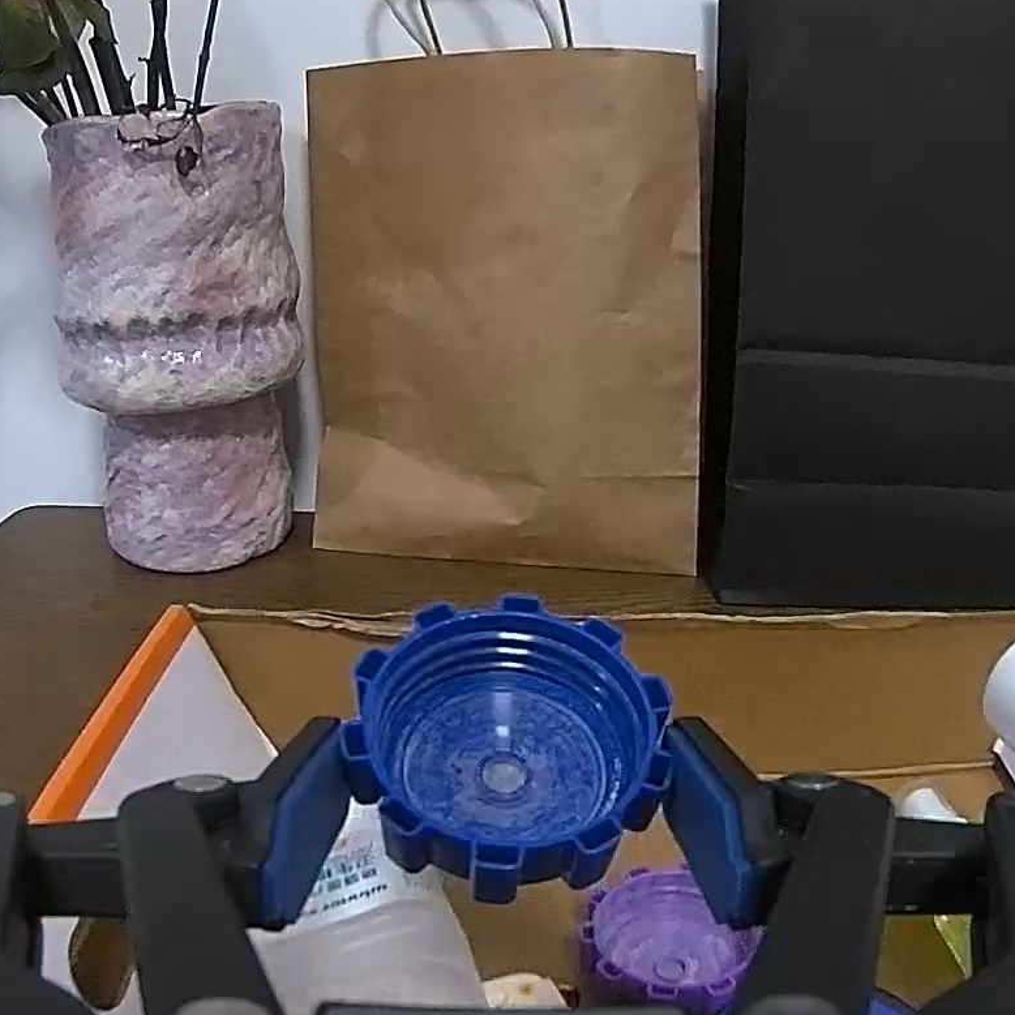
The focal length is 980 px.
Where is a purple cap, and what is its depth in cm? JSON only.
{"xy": [650, 945], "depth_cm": 24.8}
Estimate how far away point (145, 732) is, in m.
0.272
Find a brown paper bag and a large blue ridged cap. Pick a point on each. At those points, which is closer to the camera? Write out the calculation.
Brown paper bag: pixel (505, 209), depth ≈ 47.9 cm
Large blue ridged cap: pixel (505, 733), depth ≈ 15.9 cm
Compare the depths: 15.9 < 47.9
Closer: large blue ridged cap
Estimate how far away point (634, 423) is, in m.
0.496
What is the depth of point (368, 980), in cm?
18.2
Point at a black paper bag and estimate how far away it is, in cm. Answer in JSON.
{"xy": [962, 162], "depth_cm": 40.2}
